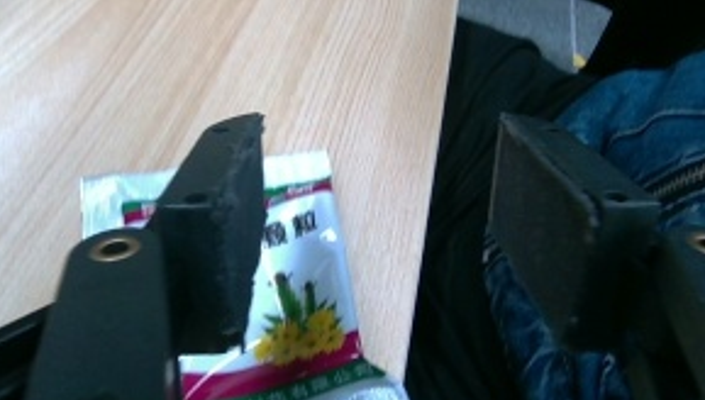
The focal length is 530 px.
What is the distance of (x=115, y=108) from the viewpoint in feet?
0.52

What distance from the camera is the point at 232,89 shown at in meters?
0.18

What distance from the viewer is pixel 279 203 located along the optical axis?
0.16 m

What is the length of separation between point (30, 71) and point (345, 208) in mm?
104

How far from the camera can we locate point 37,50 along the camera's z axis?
0.16m

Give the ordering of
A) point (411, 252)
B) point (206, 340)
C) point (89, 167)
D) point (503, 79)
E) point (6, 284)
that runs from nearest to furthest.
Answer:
point (206, 340) → point (6, 284) → point (89, 167) → point (411, 252) → point (503, 79)

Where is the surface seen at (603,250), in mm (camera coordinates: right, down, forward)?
(37, 7, 78)

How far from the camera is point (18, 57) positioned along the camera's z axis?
15.6cm

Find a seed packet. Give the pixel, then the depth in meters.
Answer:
(308, 308), 0.139 meters

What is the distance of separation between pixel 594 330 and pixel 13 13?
184 millimetres

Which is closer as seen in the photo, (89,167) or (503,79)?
(89,167)

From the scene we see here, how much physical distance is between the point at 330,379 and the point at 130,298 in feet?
0.25

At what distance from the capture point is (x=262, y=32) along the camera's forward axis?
0.20 m

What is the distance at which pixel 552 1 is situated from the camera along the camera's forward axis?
1.45m

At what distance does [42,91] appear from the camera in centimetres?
15.3

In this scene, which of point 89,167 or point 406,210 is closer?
point 89,167

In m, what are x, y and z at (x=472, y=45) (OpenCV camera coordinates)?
(0.081, -0.105, 0.354)

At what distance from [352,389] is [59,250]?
8.1 cm
